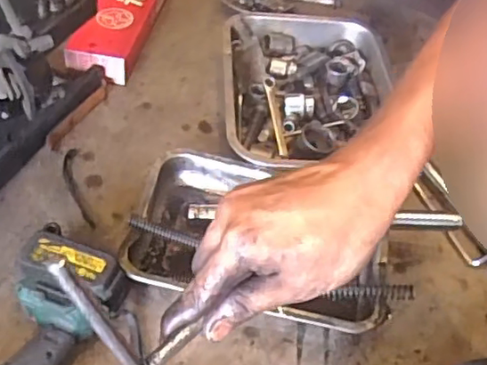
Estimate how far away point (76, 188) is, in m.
0.802
